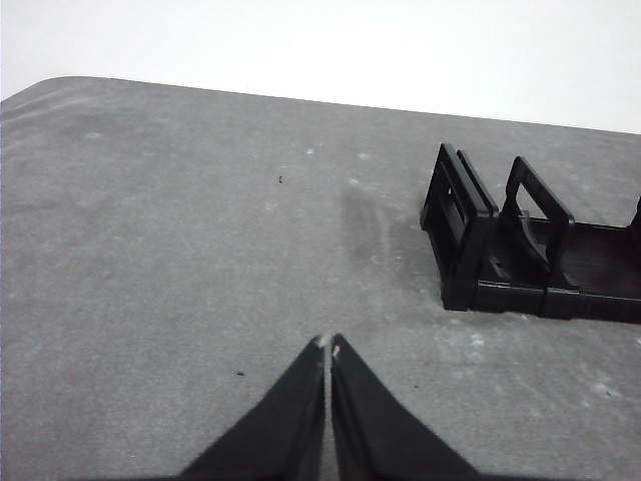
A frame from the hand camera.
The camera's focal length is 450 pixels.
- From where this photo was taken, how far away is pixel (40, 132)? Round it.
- It's about 50 cm away.
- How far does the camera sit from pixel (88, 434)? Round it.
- 22 cm.
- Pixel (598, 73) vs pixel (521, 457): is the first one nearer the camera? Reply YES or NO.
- NO.
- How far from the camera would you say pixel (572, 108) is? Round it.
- Its depth is about 72 cm.
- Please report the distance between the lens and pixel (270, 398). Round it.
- Somewhere near 9 cm.
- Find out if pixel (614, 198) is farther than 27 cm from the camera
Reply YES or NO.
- YES.
